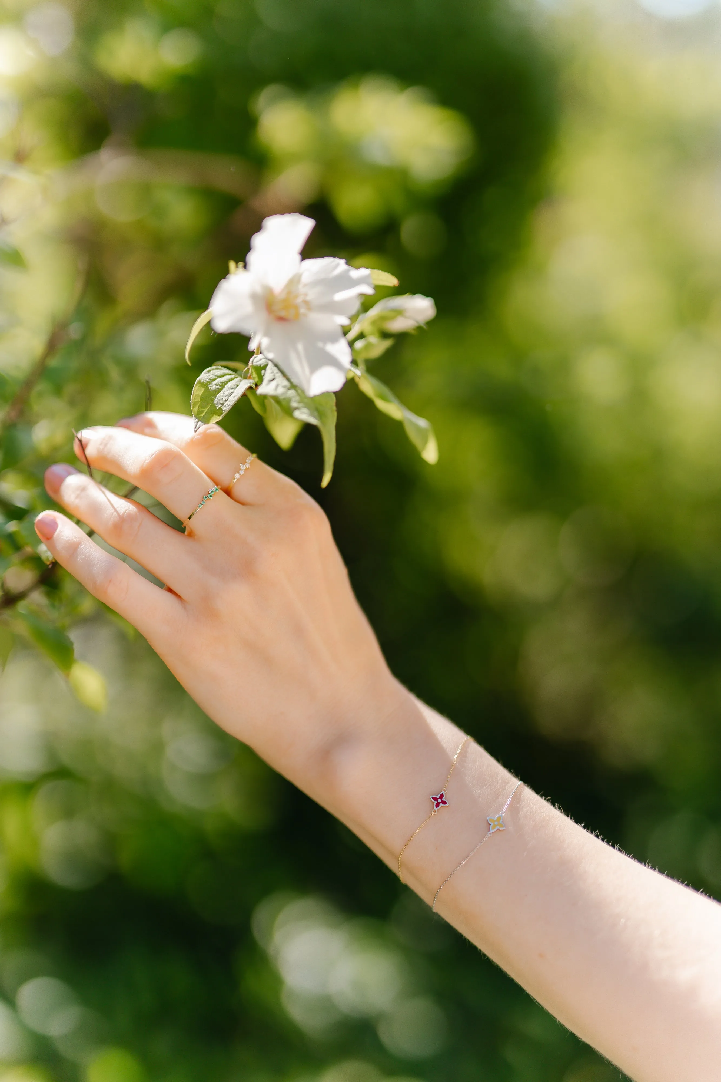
Looking at this photo, what's the depth of the gold chain bracelet @ (437, 805)?

Approximately 0.297 m

Please determine how far apart the gold chain bracelet @ (437, 805) and the point at (398, 753) are.

Approximately 0.023 m

Tell me how far it is between the point at (176, 541) and the point at (163, 604).

Approximately 0.021 m

Range to the point at (163, 604)?

Approximately 0.279 m

What is the distance between the camera and the point at (398, 753)?

Approximately 0.307 m

Tell me the distance from the viewpoint to the point at (479, 878).

Approximately 0.285 m

From where this photo was taken, how far away is the point at (176, 541)?

Approximately 0.279 m

